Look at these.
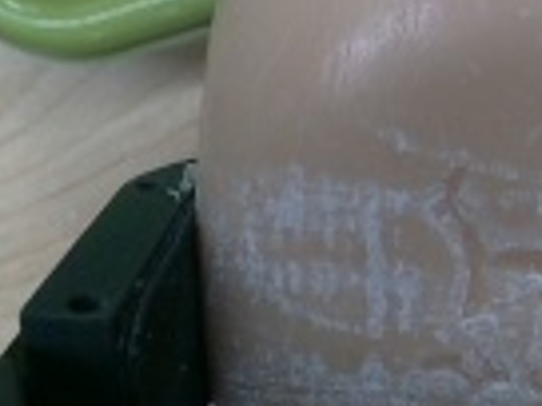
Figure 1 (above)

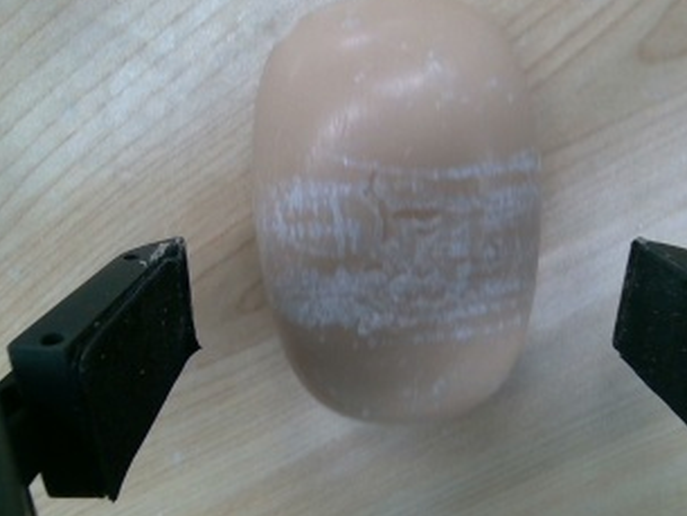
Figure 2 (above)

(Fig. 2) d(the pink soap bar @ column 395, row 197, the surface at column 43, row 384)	0.061 metres
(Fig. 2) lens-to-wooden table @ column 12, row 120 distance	0.116 metres
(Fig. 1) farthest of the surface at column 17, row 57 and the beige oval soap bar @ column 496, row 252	The surface at column 17, row 57
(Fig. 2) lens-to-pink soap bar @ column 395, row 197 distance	0.089 metres
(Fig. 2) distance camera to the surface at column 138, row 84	0.111 metres
